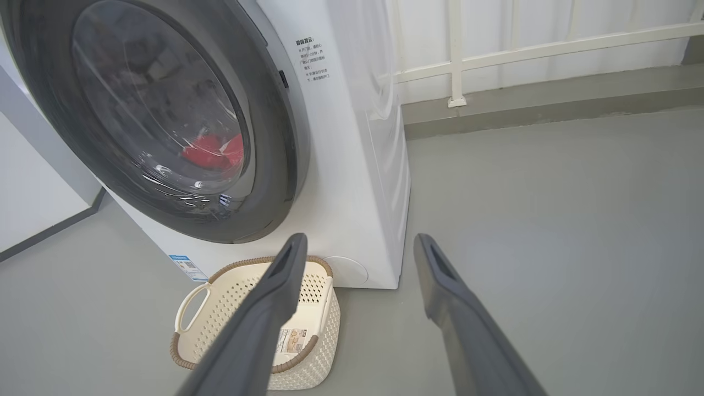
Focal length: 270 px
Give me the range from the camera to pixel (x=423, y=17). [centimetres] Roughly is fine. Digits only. 92
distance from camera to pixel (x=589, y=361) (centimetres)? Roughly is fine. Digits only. 39
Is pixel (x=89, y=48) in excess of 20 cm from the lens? Yes.
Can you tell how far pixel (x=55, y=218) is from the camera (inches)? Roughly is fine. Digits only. 52
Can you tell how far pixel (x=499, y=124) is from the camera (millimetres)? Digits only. 980
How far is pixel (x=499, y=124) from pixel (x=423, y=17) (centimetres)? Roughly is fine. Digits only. 47
